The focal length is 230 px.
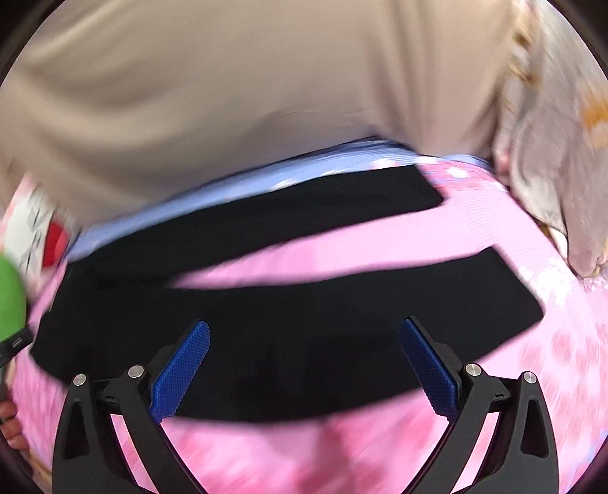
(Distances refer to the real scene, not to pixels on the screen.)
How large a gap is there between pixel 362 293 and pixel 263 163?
0.316 meters

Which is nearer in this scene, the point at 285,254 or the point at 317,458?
the point at 317,458

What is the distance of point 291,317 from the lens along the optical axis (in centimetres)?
21.3

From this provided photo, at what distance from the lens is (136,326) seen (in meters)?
0.221

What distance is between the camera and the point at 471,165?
14.26 inches

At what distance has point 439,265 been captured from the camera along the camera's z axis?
0.733ft

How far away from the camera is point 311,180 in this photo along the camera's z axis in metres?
0.376

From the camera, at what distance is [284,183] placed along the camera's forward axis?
1.301 ft

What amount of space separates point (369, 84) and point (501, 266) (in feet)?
1.097

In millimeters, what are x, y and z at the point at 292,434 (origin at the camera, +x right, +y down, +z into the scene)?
(-10, 133, 139)

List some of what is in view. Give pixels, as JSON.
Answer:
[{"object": "pale blanket", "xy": [550, 152]}]

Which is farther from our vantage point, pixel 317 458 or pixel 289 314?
pixel 289 314

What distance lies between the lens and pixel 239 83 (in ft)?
0.836

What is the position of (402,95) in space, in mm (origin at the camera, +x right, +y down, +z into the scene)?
(170, -282, 319)

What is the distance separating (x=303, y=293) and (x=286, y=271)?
0.040m

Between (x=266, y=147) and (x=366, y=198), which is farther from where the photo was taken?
(x=266, y=147)

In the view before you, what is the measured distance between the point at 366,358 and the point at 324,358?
3.4cm

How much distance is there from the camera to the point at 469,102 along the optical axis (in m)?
0.304
